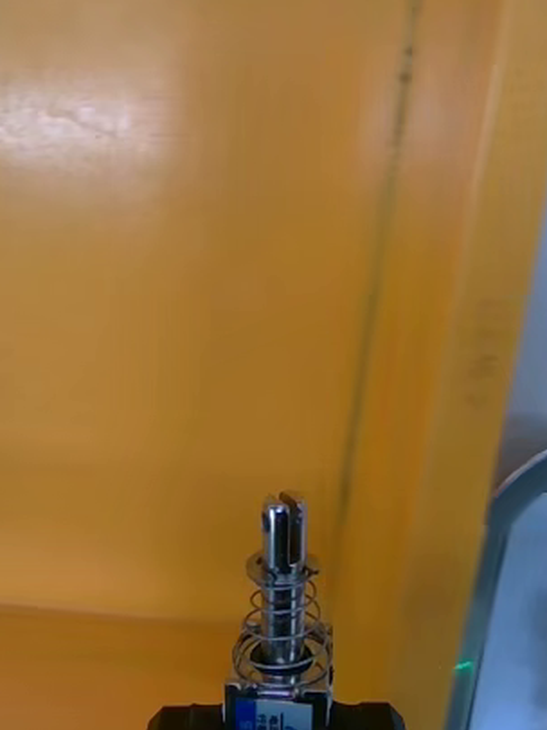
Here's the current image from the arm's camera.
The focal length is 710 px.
lens-to-point (x=54, y=295) distance: 8.1 inches.
depth reading for point (x=198, y=700): 7.8 inches.
lens-to-point (x=42, y=684) distance: 7.8 inches.
distance camera to point (x=47, y=162): 7.8 inches.
